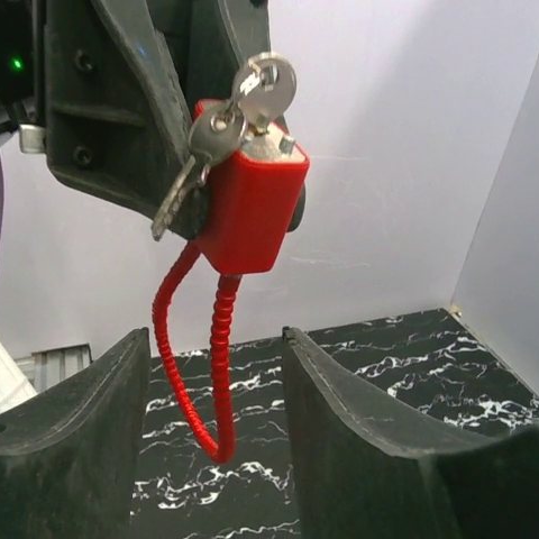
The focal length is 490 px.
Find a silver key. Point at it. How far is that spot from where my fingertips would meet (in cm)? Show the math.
Where the fingertips would meet: at (214, 337), depth ≈ 14.9 cm
Silver key: at (264, 81), depth ≈ 10.1 cm
Forward = object depth - fingertip depth = 10.1 - 14.9 = -4.8 cm
Right of the fingertips ≈ 1.1 cm
Down from the fingertips ≈ -5.9 cm
Straight-line distance = √(forward² + right² + down²) = √((-4.8)² + 1.1² + (-5.9)²) = 7.7 cm
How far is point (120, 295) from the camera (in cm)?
81.3
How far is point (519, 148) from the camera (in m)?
0.80
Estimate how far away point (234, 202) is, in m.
0.10
